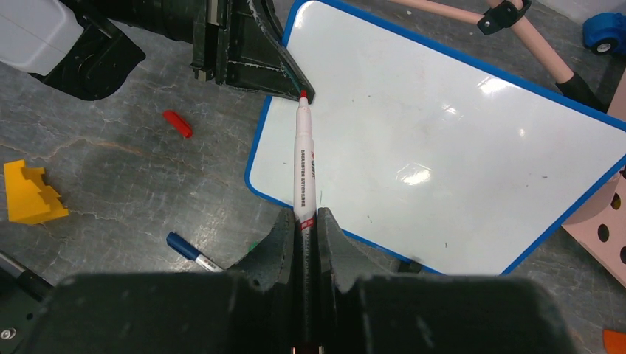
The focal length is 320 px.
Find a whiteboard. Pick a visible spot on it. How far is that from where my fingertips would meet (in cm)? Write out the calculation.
Where the fingertips would meet: at (308, 215), depth ≈ 14.9 cm
Whiteboard: at (463, 158), depth ≈ 29.2 cm
Forward = object depth - fingertip depth = 29.2 - 14.9 = 14.3 cm
Right of the fingertips ≈ 14.1 cm
Down from the fingertips ≈ -3.6 cm
Total distance = √(forward² + right² + down²) = √(14.3² + 14.1² + (-3.6)²) = 20.4 cm
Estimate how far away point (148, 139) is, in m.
0.386
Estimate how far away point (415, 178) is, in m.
0.313
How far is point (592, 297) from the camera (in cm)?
38.8
